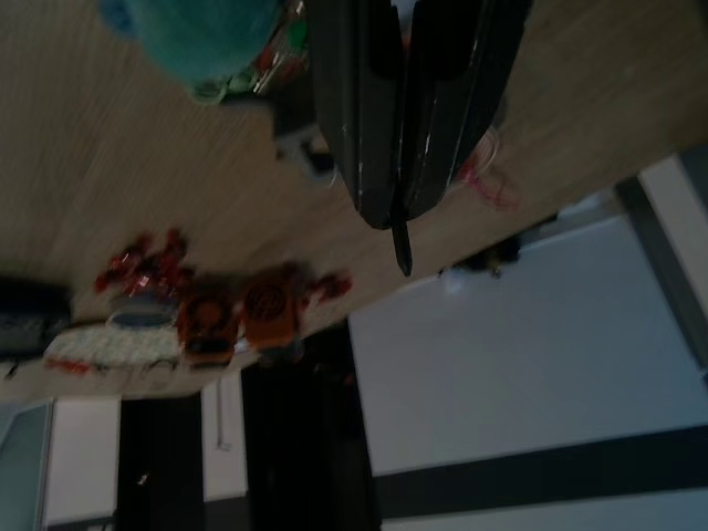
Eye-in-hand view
In this image, the depth of the surface at (589, 31) is roughly 25cm.
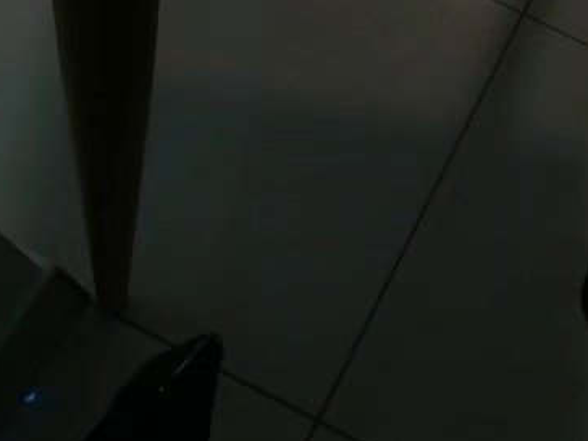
In this image, the depth of the surface at (293, 365) is roughly 67cm.
